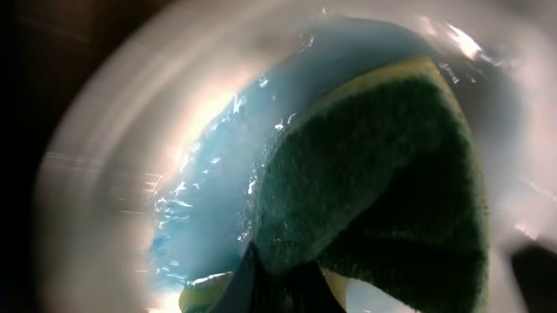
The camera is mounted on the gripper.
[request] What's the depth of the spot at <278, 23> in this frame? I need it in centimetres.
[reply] about 7.8 centimeters
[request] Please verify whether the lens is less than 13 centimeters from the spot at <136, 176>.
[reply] yes
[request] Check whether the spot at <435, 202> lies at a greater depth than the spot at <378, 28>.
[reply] yes
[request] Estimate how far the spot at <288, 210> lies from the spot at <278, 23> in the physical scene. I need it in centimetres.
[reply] about 5.6 centimeters
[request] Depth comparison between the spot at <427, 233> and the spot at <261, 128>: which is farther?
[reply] the spot at <427, 233>
